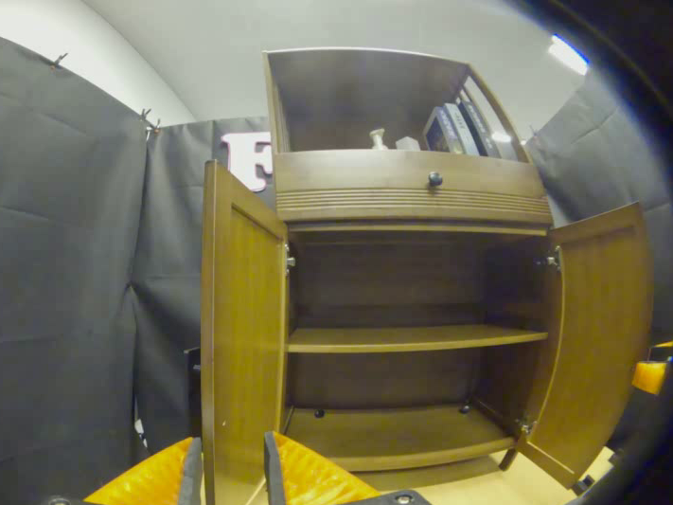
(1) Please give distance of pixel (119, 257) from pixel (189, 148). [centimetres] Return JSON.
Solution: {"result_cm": 61.5}
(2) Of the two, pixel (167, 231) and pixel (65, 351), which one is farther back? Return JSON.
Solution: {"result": "pixel (167, 231)"}
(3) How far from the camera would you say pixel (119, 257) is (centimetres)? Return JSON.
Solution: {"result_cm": 79.2}
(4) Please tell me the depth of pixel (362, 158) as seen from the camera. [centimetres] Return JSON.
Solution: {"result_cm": 51.2}
